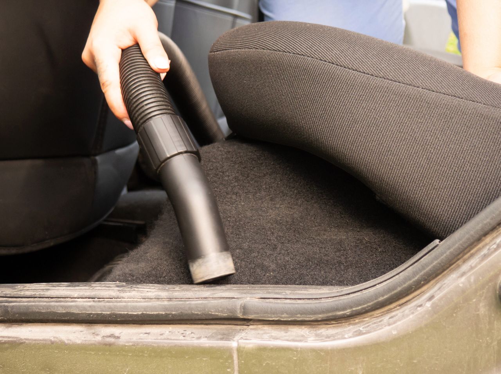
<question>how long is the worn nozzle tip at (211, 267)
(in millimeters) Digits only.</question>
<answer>47</answer>
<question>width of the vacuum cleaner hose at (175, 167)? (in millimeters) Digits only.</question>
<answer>48</answer>
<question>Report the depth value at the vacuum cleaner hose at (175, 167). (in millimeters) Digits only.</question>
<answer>693</answer>
